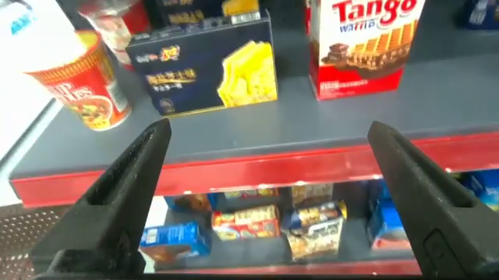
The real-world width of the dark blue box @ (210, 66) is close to 10.7 cm.
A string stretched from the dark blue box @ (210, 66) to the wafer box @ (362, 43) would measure 16.7 cm.
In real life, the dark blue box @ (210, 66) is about 15.6 cm long.
